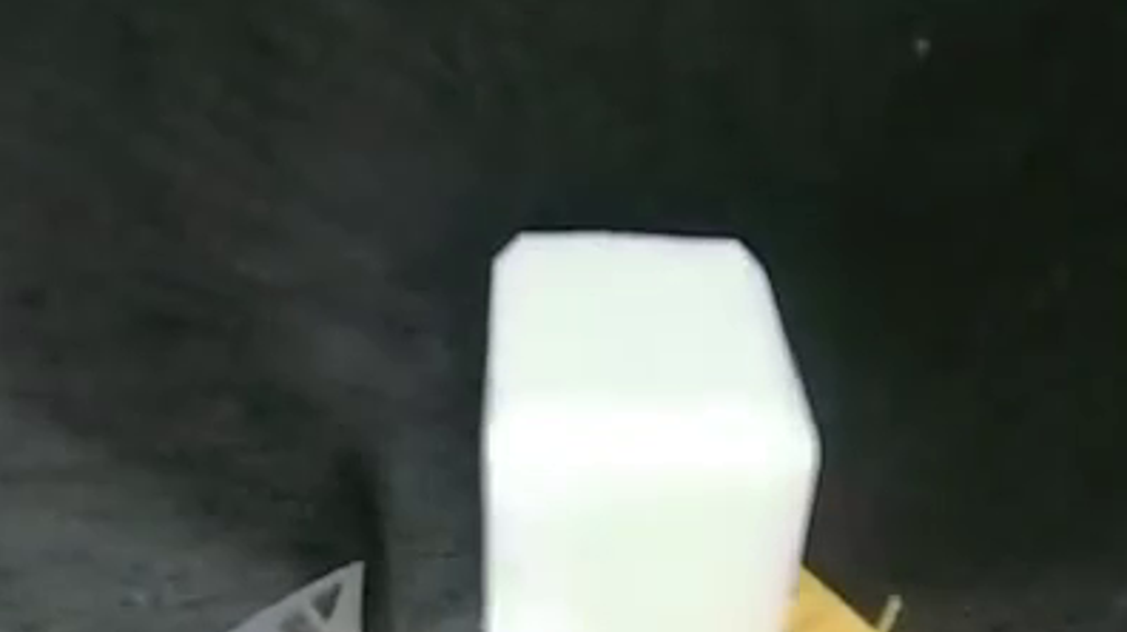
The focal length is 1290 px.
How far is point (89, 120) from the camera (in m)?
0.100
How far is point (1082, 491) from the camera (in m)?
0.123
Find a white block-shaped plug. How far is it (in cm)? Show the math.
Pixel: (650, 439)
Edges: (485, 566), (798, 566)
Size in the image = 798 - 485 = 313 px
True size ~ 2.1 cm
Distance = focal length * true size / size in the image = 1290 * 2.1 / 313 = 8.7 cm
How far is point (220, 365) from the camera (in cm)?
11.2
